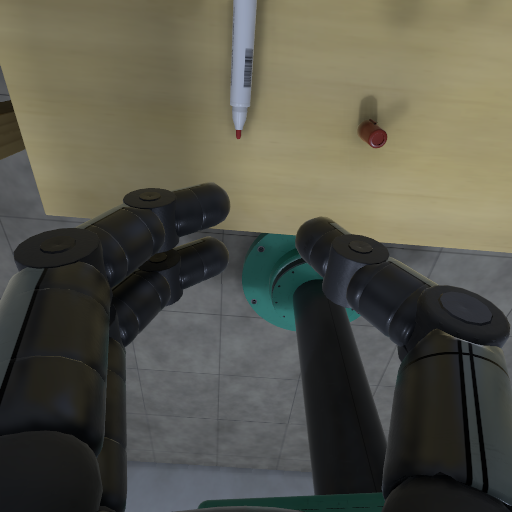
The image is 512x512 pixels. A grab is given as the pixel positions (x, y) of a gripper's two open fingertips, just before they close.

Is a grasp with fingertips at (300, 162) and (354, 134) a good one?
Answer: No

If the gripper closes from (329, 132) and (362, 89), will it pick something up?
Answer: No

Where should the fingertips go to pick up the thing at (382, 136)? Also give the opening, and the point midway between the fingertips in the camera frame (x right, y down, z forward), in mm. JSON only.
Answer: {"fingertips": [[352, 150], [386, 109]], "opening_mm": 36, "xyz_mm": [86, -96, 247]}

